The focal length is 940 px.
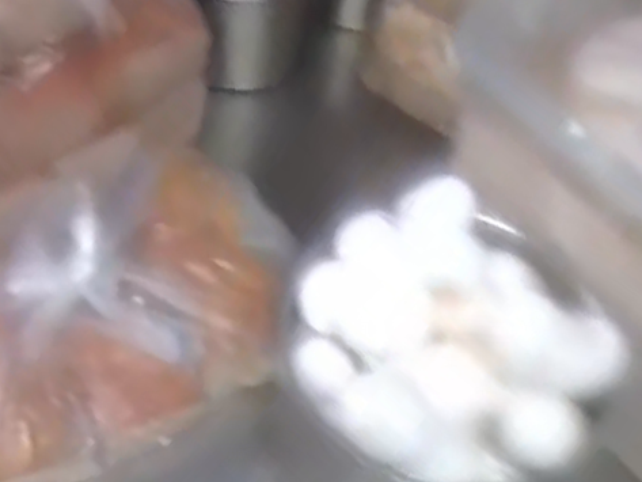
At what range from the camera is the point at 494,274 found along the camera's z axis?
0.530 meters

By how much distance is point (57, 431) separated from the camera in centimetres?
54.0

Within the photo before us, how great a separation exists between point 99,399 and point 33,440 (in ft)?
0.151

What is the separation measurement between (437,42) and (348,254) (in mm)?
292

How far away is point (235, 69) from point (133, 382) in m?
0.366

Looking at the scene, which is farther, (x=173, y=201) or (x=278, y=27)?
(x=278, y=27)

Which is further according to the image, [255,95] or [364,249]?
[255,95]

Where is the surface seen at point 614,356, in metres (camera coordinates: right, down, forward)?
(0.159, 0.063, 0.520)

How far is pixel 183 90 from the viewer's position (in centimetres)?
67.2

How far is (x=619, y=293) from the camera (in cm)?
56.5

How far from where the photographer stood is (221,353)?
1.929 feet

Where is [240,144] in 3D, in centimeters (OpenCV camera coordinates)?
(-7.6, -9.1, 89.2)

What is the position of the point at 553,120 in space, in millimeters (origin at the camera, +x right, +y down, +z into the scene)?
(129, -67, 537)

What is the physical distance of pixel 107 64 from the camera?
611 mm

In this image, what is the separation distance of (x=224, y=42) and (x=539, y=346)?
0.424 m

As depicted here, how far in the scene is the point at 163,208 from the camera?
613mm

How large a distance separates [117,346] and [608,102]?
33.1 centimetres

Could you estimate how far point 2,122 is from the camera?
566mm

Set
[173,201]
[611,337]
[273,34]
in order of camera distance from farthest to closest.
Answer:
1. [273,34]
2. [173,201]
3. [611,337]

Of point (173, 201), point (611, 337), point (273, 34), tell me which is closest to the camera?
point (611, 337)

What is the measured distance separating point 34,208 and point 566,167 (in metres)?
0.335

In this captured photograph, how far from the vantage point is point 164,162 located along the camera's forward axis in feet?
2.175

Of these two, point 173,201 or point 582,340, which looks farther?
point 173,201
